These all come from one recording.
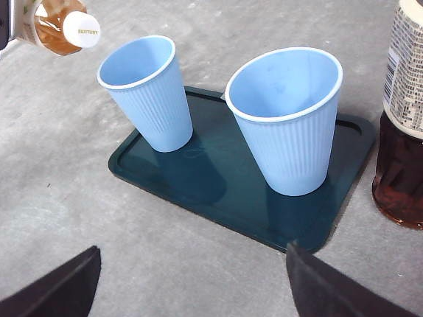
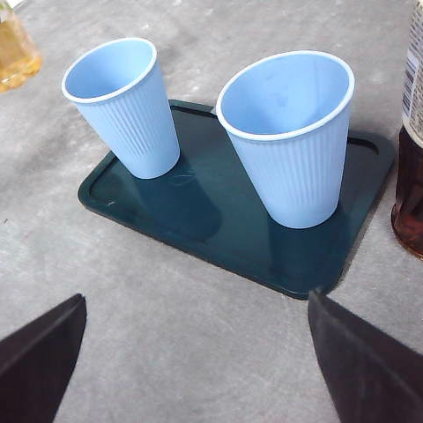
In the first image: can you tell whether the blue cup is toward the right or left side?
Right
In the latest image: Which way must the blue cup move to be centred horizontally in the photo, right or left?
Right
